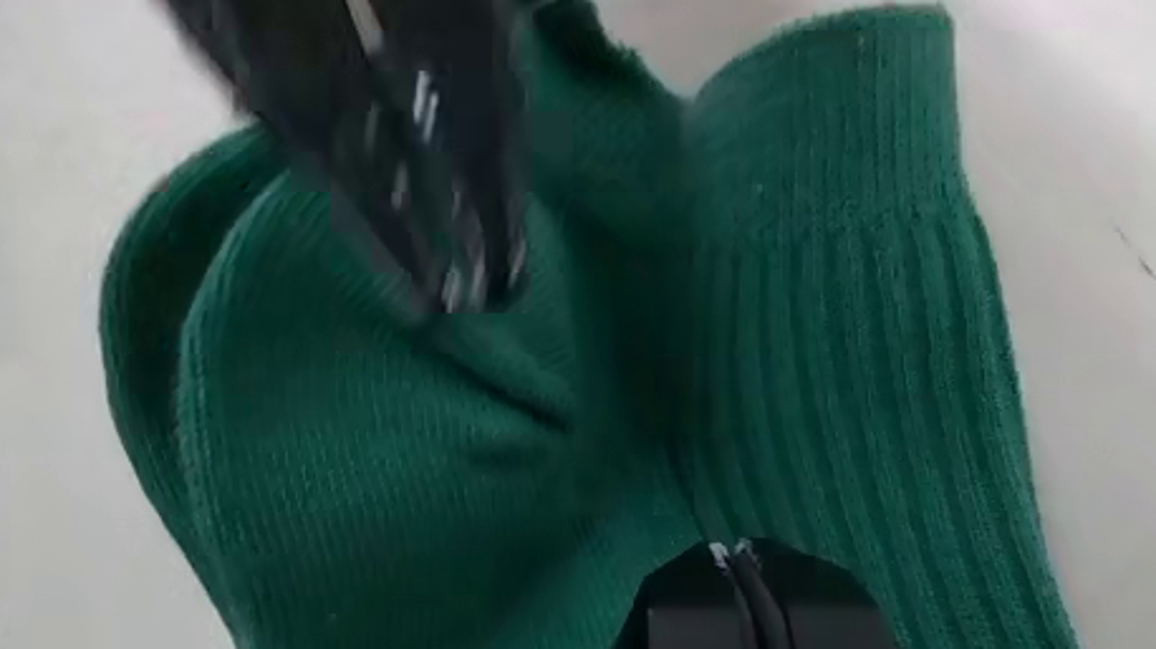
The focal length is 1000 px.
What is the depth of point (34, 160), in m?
0.203
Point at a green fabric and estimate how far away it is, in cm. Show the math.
Pixel: (750, 347)
Edge pixels: (205, 585), (1000, 306)
Size in the image = sqrt((1000 - 205)^2 + (585 - 306)^2) = 843 px
Physical size ≈ 9.0 cm
Depth = focal length * physical size / size in the image = 1000 * 9.0 / 843 = 10.7 cm
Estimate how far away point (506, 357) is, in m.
0.106
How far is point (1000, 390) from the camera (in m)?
0.110
